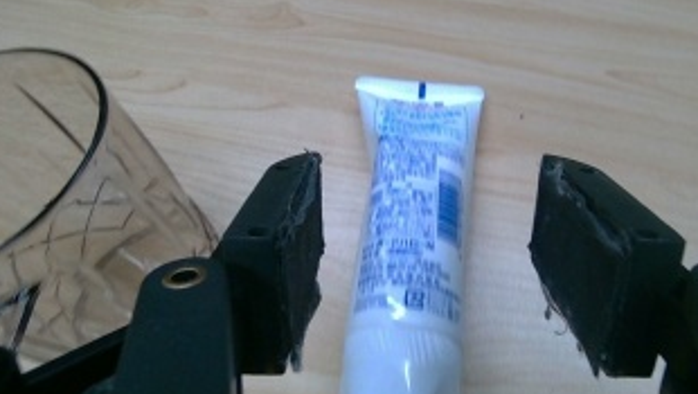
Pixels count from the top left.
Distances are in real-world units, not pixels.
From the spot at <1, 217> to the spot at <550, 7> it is 276 mm.
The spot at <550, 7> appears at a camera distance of 265 mm.
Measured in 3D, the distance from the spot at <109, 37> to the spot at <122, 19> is 17 mm.
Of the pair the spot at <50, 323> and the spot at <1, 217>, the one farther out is the spot at <1, 217>.
